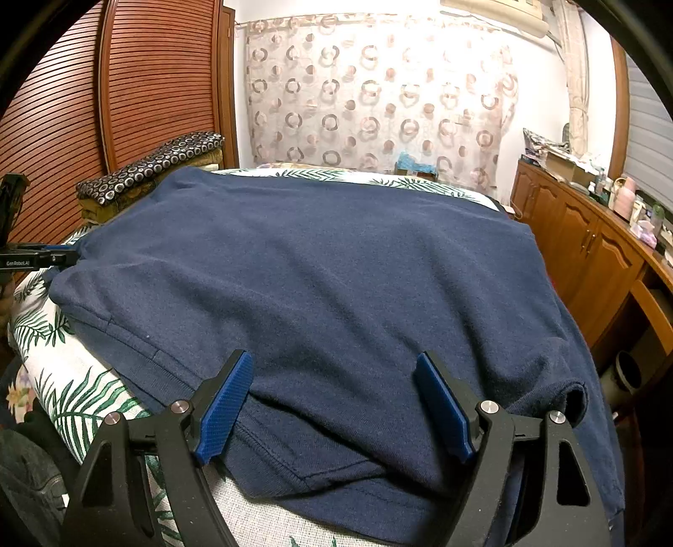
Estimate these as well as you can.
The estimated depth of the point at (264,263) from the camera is 6.2 inches.
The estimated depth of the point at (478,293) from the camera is 4.9 inches.
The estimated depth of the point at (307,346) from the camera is 4.5 inches.
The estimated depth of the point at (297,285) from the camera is 5.6 inches.
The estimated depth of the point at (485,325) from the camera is 4.5 inches.
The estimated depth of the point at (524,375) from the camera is 3.7 inches.
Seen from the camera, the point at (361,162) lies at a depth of 78.1 inches.
